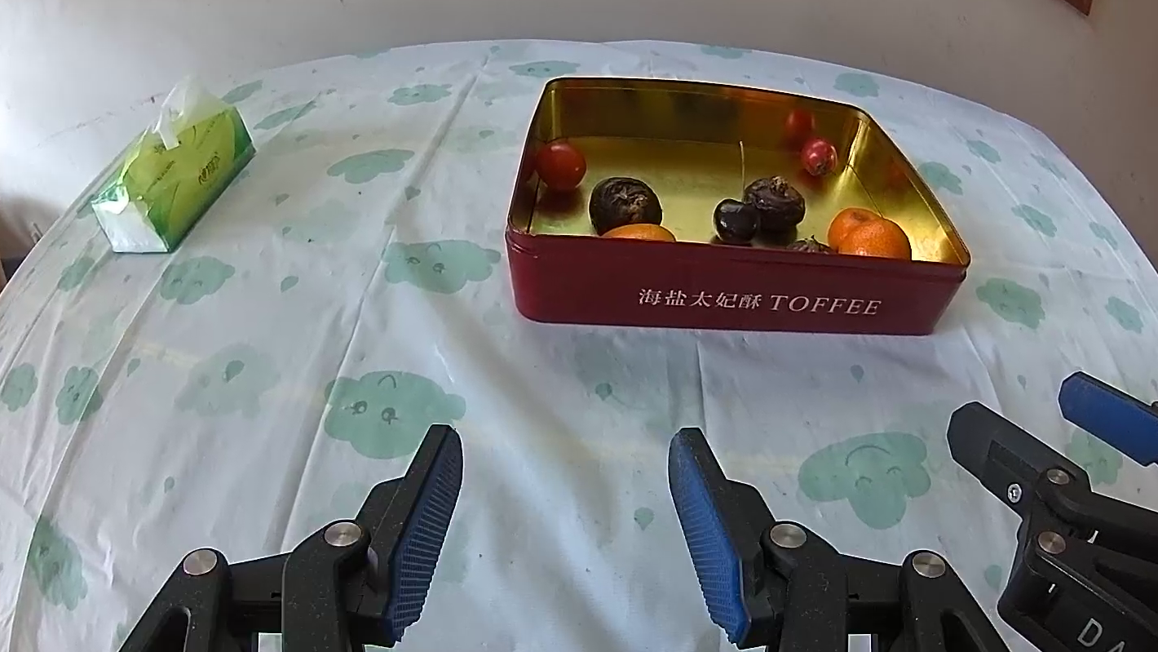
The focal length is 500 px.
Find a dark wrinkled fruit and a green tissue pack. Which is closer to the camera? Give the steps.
Dark wrinkled fruit: at (621, 201), depth ≈ 25.0 cm
Green tissue pack: at (182, 165), depth ≈ 29.1 cm
Compare the depths: 25.0 < 29.1
Answer: dark wrinkled fruit
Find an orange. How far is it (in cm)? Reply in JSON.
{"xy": [884, 238], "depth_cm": 20.2}
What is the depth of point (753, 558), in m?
0.07
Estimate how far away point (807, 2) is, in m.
0.53
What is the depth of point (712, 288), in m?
0.21
